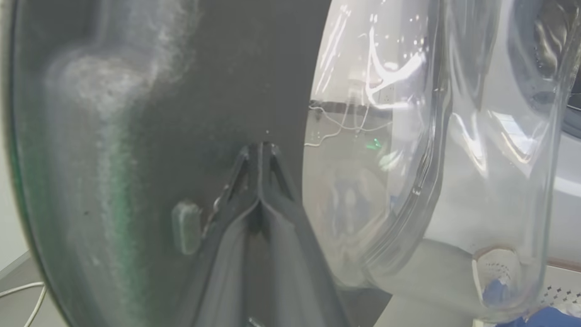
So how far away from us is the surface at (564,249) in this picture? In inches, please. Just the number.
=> 20.8
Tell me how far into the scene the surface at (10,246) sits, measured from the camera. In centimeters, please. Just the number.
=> 68.7
